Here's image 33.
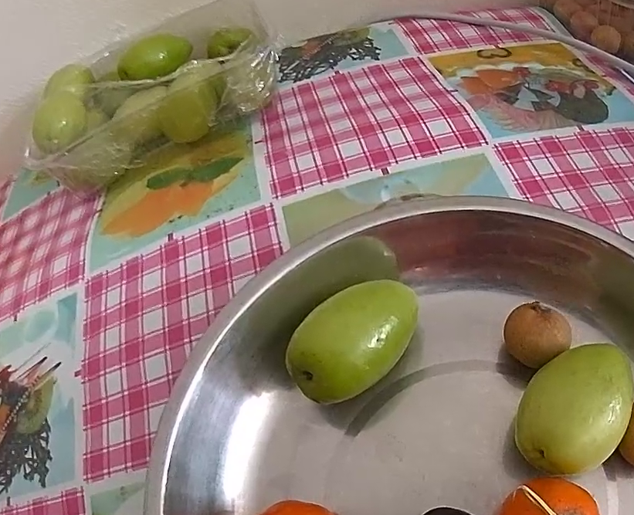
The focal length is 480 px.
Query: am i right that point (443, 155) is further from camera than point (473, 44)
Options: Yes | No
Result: No
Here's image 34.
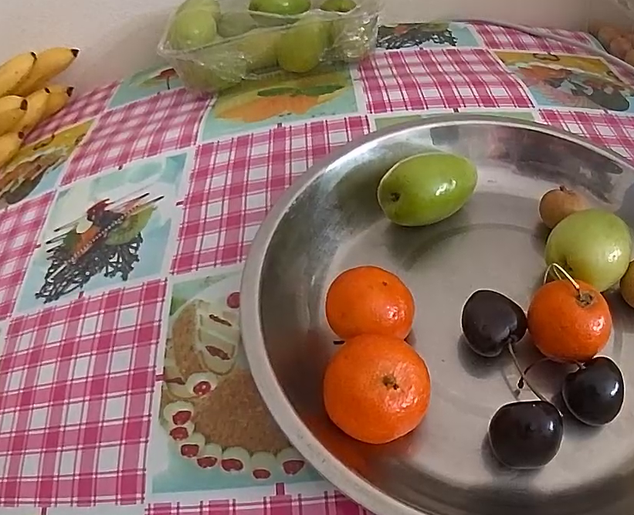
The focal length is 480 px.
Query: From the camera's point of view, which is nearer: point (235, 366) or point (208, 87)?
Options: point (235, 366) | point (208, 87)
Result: point (235, 366)
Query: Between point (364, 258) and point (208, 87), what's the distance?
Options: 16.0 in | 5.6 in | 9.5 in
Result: 9.5 in
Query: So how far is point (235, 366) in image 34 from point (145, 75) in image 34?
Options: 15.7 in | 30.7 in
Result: 15.7 in
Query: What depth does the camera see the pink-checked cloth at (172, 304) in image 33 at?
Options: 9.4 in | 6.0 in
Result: 9.4 in
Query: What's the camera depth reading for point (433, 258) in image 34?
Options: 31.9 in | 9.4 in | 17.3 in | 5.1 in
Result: 9.4 in
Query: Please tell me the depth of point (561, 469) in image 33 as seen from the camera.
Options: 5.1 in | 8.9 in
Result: 5.1 in
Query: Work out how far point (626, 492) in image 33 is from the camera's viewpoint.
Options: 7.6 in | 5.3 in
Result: 5.3 in
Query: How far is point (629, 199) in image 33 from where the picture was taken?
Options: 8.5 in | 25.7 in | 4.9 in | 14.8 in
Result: 8.5 in
